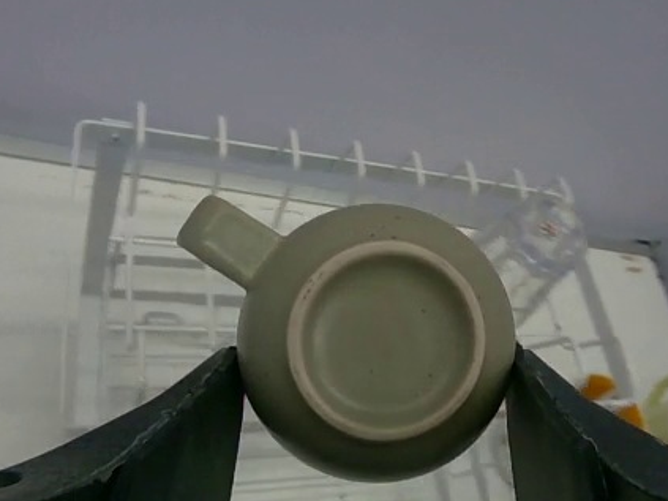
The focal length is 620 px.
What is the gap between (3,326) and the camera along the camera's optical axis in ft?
1.604

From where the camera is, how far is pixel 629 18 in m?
0.531

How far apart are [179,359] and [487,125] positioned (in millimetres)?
379

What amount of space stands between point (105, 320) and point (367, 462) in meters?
0.417

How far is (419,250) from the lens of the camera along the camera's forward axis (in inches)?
4.77

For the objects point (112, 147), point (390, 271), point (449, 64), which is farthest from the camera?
point (449, 64)

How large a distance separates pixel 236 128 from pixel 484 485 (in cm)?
40.1

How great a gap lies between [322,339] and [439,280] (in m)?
0.026

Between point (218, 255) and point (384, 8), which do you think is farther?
point (384, 8)

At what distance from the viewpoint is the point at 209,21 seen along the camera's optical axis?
0.510 metres

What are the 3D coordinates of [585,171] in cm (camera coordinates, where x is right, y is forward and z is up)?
(30.0, 71.4, 9.5)

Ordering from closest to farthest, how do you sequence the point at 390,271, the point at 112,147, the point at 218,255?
the point at 390,271
the point at 218,255
the point at 112,147

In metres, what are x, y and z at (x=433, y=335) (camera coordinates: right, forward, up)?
(0.020, 0.120, -0.017)

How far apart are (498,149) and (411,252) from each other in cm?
58.4

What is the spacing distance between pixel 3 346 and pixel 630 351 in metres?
0.661

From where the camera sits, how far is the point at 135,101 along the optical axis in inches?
22.61

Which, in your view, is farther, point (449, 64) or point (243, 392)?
point (449, 64)

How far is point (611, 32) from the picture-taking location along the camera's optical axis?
0.544 meters

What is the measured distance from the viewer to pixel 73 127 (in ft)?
1.944

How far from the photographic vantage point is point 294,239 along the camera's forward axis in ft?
0.429

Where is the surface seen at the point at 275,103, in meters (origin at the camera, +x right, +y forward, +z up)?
(-0.052, 0.589, 0.135)

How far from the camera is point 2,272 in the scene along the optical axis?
1.677 feet

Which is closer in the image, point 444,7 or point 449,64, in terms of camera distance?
point 444,7
